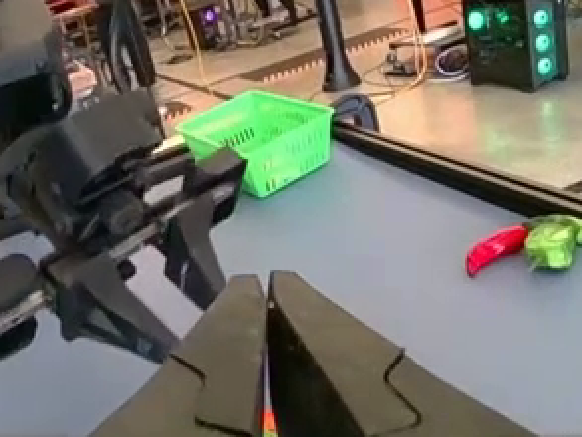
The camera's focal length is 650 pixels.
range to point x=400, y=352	7.8 centimeters
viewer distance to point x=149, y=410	6.2 centimeters
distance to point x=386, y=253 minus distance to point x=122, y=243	18.0 centimeters
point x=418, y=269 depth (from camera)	47.2 centimeters
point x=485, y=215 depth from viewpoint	52.9 centimeters
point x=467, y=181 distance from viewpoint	57.1 centimeters
